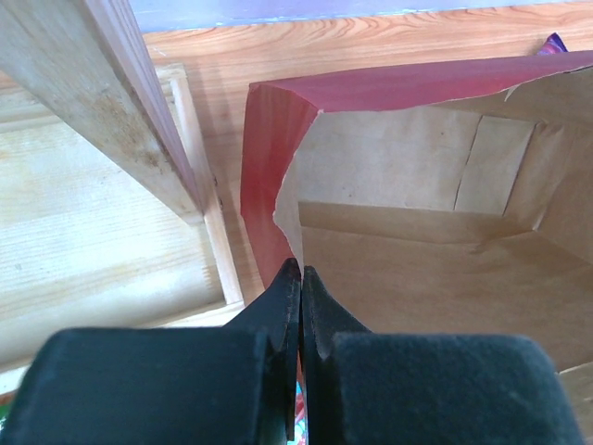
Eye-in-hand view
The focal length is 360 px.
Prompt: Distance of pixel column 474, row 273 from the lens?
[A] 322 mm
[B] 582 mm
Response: A

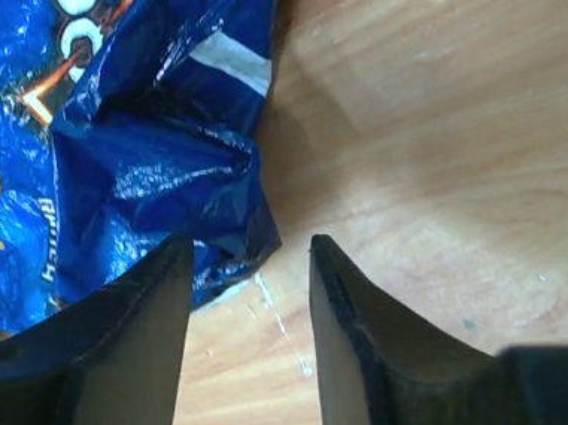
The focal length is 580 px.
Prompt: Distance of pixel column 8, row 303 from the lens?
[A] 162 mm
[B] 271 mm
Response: B

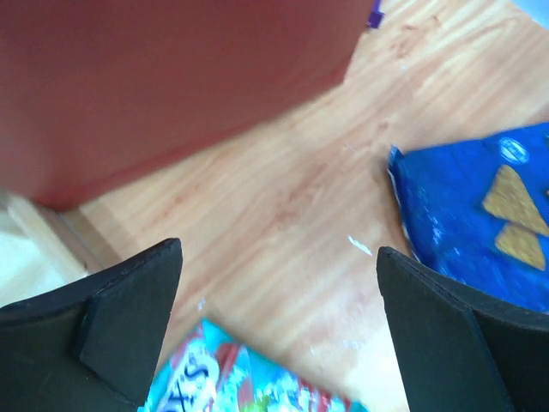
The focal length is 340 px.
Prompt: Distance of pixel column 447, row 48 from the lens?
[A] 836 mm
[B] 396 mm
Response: B

